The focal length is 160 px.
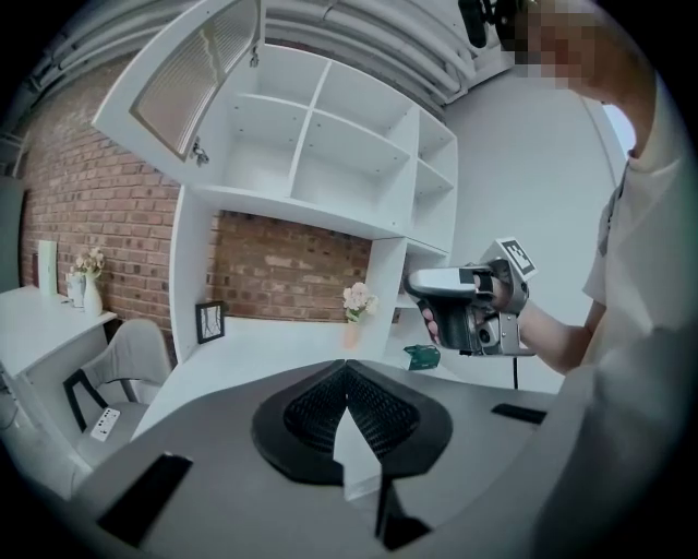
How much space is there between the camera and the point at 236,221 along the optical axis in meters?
0.601

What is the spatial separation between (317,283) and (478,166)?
1262mm

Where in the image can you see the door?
(193, 80)

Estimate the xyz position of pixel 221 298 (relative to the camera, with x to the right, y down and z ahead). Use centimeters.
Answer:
(-55.5, 8.2, 62.8)

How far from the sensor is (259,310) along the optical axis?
2.305 ft

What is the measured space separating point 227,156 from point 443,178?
0.895 meters

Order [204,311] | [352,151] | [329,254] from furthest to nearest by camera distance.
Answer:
[329,254]
[352,151]
[204,311]

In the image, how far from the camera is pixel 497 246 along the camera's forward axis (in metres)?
0.165

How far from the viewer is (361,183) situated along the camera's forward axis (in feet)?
2.339

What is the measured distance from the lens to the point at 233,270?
0.633 meters

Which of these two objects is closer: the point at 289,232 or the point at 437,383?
the point at 437,383

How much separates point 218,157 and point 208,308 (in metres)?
0.534

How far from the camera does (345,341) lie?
0.714m

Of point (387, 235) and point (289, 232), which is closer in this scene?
point (387, 235)

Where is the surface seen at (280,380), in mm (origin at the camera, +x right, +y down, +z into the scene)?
(-35, 54, 77)

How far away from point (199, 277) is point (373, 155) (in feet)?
2.657

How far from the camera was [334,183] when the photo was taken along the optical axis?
66.8 cm

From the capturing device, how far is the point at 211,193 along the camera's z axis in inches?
13.62
